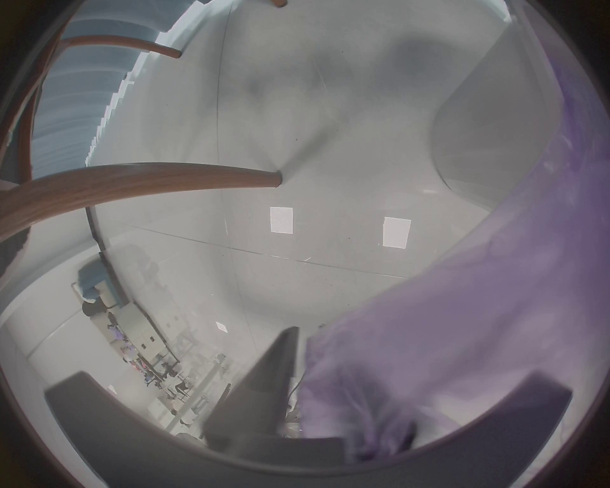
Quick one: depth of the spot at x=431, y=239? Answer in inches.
roughly 10 inches
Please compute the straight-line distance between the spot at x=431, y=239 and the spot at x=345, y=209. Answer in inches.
roughly 6 inches
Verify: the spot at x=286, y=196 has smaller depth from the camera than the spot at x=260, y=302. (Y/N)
Y
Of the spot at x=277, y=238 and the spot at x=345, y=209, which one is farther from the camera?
the spot at x=277, y=238
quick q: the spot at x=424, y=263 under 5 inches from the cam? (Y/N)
N
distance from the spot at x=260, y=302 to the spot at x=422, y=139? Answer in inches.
roughly 21 inches
